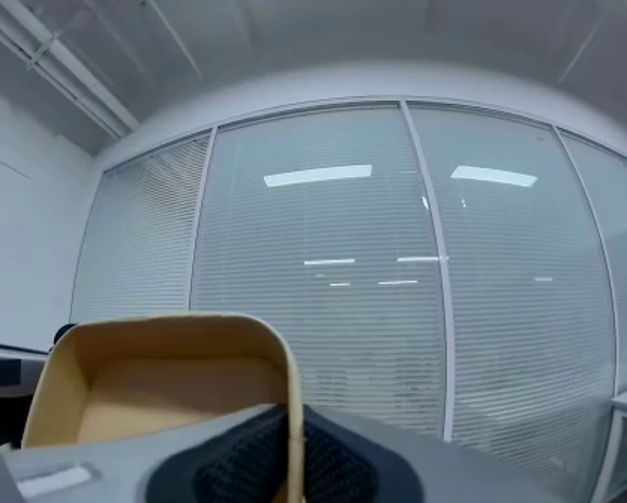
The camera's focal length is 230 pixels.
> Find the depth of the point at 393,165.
40.4 in.
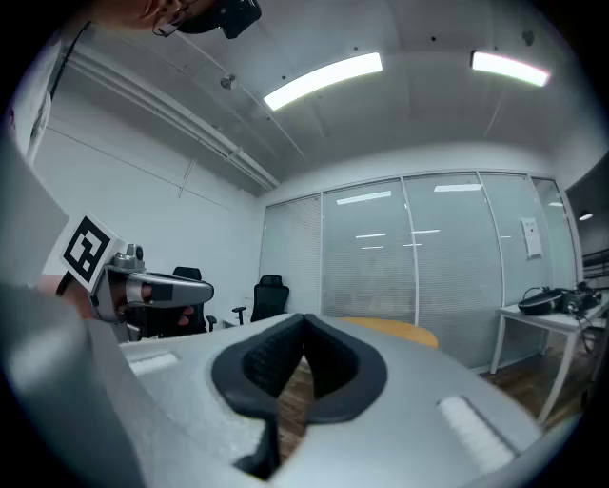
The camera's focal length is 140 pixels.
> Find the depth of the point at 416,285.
48.8 in.
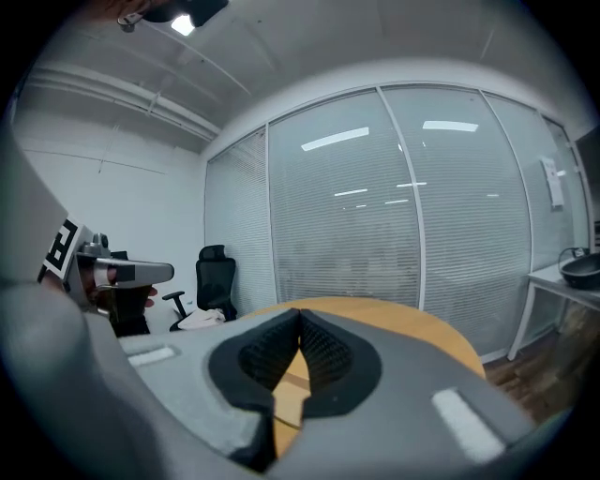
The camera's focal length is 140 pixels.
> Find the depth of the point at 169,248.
53.5 in.
